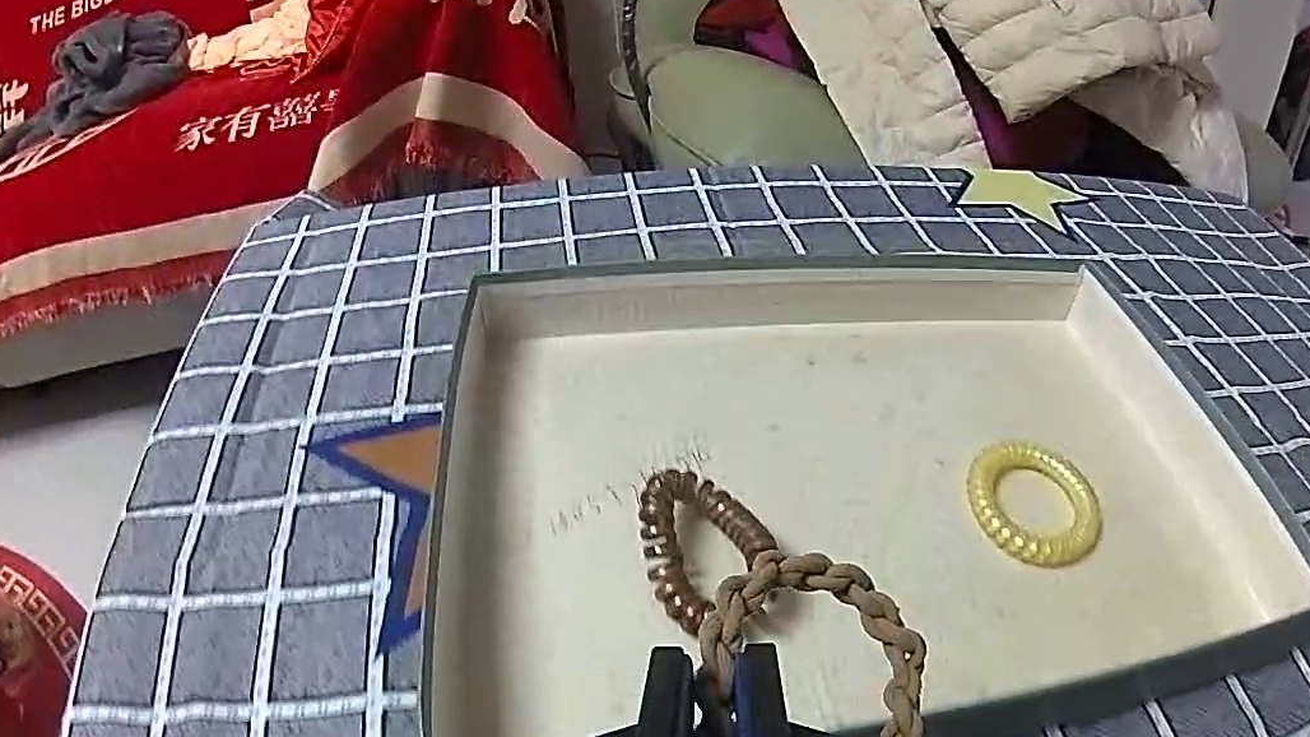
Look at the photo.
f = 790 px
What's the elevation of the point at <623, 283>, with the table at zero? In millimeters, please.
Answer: 24 mm
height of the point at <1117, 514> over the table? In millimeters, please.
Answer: 0 mm
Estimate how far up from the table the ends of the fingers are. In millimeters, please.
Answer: 86 mm
